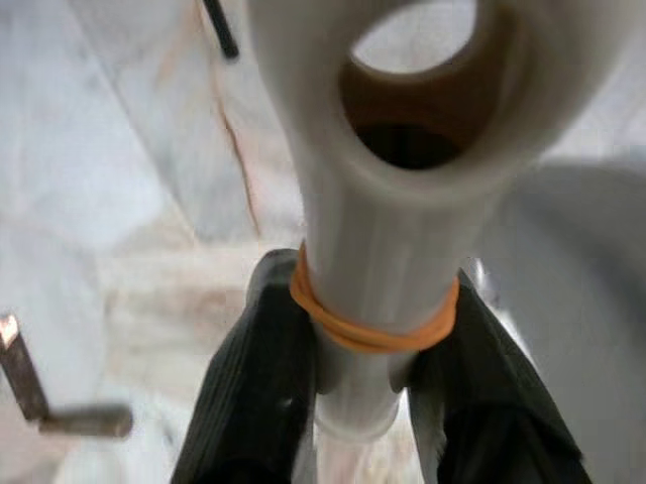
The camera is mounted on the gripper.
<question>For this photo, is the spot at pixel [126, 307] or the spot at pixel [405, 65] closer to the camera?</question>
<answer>The spot at pixel [405, 65].</answer>
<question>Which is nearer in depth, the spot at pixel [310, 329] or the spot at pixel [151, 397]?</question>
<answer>The spot at pixel [310, 329].</answer>
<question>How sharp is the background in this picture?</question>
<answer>Blurry and out of focus</answer>
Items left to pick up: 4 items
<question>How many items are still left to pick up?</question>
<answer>There are 4 items left to pick up.</answer>
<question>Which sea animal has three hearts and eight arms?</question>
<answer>The octopus has three hearts and eight arms.</answer>
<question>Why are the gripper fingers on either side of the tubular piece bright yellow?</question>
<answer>They aren't yellow; the gripper fingers are black.</answer>
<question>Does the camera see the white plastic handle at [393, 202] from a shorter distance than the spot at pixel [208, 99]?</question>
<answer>Yes.</answer>
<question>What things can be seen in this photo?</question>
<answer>White tubular piece with a hole, orange band, black gripper fingers, brown L-shaped object, marbled surface</answer>
